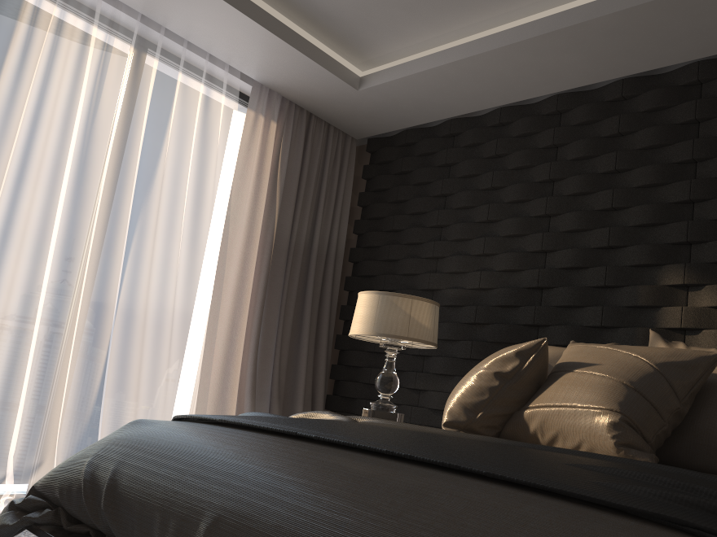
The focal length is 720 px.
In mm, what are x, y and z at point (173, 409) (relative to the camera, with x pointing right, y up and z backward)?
(-1010, -780, -4111)

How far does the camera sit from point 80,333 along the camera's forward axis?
3730mm

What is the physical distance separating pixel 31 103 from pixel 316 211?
6.12 ft

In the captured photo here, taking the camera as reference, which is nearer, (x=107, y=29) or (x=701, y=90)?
(x=701, y=90)

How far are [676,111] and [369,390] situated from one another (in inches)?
96.0

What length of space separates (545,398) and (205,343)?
2.41 m

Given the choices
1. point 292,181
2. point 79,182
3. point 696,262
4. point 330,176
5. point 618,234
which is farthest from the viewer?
point 330,176

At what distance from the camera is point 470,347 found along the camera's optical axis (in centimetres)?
393

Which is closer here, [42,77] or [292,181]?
[42,77]

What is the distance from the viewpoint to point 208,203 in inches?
166

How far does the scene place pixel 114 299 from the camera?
376 cm

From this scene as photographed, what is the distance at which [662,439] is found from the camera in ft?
6.98

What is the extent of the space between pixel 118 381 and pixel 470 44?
252 cm

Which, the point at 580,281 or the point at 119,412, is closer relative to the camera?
the point at 580,281

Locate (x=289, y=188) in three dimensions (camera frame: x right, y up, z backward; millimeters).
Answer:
(-432, 513, -4659)

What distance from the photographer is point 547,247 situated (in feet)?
12.1

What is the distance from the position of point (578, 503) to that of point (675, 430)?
1231mm

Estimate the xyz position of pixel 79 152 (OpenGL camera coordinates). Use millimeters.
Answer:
(-1360, 572, -3714)

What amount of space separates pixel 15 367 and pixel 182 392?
3.09ft

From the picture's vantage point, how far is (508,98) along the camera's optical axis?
4053 millimetres

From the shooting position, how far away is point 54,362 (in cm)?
355

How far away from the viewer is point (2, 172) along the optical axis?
3362 millimetres

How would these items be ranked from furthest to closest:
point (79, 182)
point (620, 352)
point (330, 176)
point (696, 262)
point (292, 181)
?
point (330, 176) → point (292, 181) → point (79, 182) → point (696, 262) → point (620, 352)
